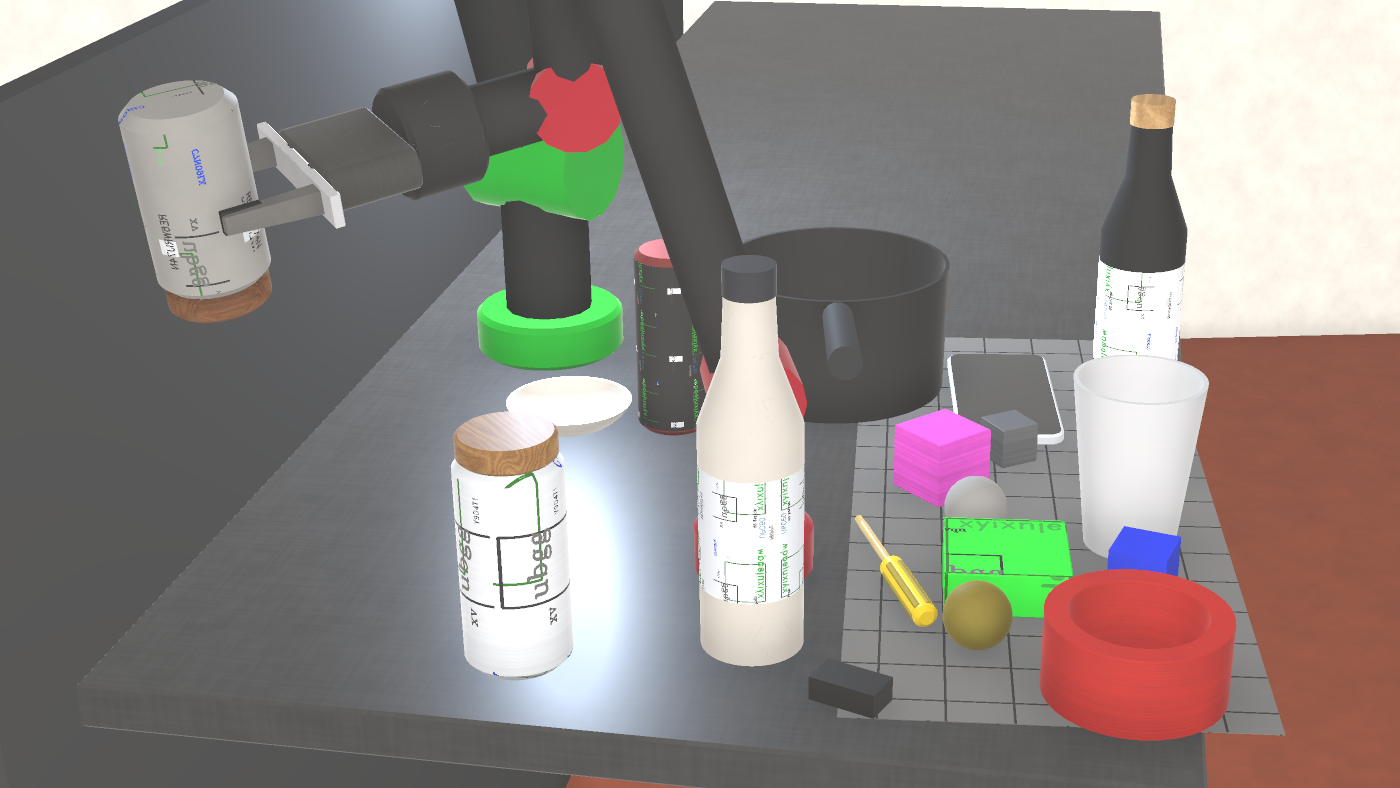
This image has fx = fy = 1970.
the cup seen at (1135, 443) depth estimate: 1.19 m
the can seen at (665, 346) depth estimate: 1.39 m
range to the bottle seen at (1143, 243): 1.37 m
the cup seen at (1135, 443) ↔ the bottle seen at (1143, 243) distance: 0.23 m
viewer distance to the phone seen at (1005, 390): 1.46 m
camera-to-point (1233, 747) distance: 2.50 m
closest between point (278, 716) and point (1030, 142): point (278, 716)
